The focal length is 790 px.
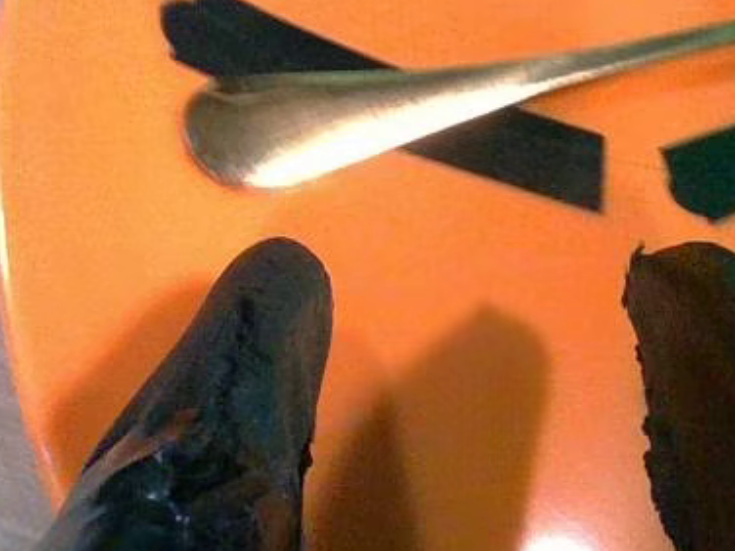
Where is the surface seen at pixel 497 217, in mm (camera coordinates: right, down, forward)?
(22, -10, 130)

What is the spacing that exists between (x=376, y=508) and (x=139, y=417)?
4.2 cm

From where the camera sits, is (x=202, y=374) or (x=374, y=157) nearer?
(x=202, y=374)

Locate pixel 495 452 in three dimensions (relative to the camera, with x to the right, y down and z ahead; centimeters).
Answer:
(1.7, 2.4, 10.8)

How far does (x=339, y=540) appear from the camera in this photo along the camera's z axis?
3.89 inches

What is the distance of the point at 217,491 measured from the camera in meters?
0.065

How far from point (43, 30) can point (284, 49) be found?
0.127 feet

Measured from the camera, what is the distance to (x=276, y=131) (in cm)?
12.5

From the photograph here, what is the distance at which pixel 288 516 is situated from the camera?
2.94 inches

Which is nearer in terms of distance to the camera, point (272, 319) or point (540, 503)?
point (272, 319)

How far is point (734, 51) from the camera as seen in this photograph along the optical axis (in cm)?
16.1

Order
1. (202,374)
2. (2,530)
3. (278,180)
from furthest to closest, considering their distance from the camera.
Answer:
(278,180), (2,530), (202,374)

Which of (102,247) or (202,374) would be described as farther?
(102,247)

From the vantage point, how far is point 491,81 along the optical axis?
13.7cm

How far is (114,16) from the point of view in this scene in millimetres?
125

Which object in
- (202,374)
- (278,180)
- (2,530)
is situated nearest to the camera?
(202,374)

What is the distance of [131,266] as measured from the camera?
4.31 inches

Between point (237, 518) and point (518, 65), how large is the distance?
10.2 centimetres

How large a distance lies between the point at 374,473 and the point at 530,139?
6.7 cm

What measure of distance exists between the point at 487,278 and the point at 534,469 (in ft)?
0.102

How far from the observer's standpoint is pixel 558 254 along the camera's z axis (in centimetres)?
13.0

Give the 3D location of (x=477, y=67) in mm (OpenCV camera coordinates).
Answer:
(20, -38, 139)

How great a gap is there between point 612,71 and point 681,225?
0.033 m
